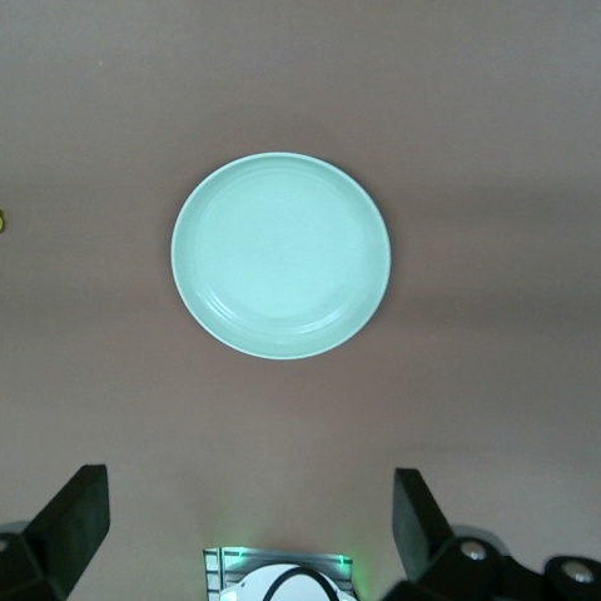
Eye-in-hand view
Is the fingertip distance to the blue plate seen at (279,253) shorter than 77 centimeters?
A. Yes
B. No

A.

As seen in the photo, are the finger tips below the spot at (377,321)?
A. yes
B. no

A.

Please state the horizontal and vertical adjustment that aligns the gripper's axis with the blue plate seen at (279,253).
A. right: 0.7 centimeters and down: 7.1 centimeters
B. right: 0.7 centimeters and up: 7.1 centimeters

B.

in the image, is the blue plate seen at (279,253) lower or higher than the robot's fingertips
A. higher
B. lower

A.

